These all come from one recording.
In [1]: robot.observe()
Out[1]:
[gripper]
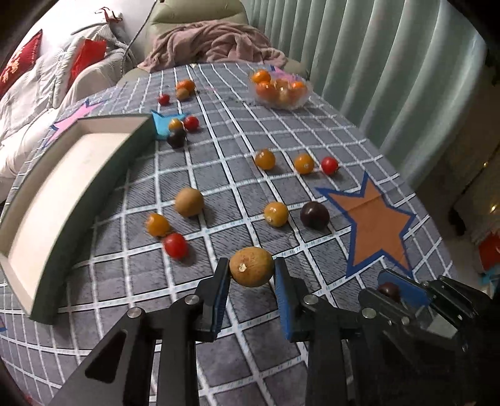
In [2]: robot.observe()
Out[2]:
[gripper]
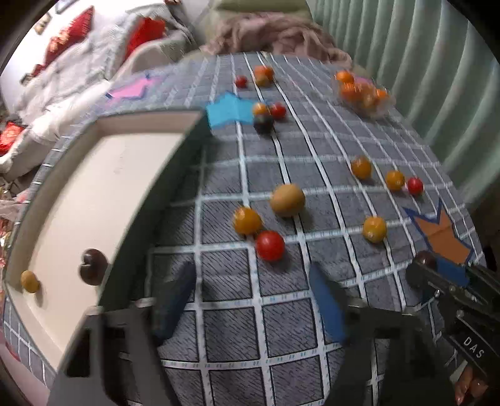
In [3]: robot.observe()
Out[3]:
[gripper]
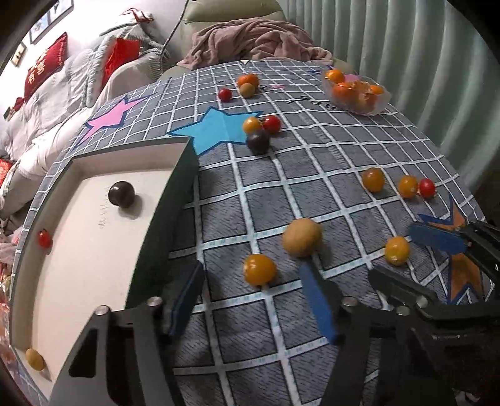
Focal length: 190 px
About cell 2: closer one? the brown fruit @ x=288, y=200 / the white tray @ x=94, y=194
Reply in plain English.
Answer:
The brown fruit is nearer.
